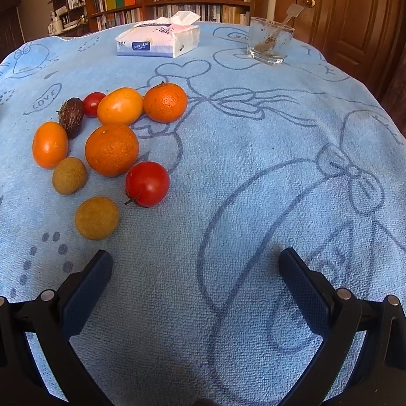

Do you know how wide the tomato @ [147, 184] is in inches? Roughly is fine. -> ~1 inch.
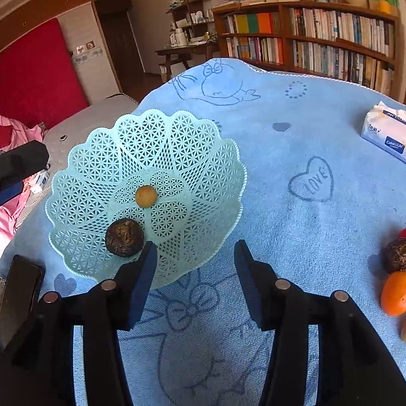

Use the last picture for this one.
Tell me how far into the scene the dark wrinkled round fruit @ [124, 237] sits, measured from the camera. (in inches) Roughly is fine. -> ~7 inches.
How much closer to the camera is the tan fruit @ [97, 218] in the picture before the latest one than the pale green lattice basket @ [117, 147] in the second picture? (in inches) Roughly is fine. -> 6 inches.
